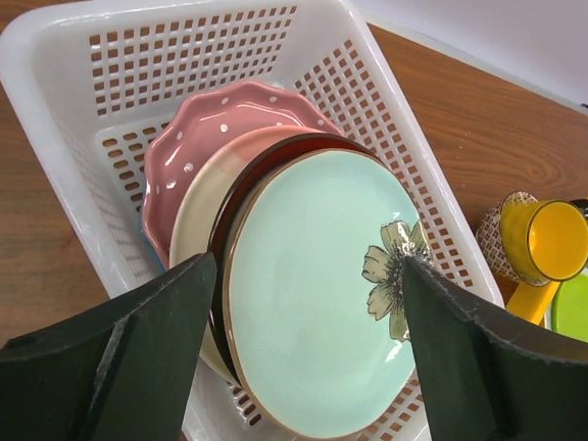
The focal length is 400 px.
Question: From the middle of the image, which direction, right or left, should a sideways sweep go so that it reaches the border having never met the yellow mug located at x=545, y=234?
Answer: left

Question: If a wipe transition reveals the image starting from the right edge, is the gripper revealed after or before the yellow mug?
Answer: after

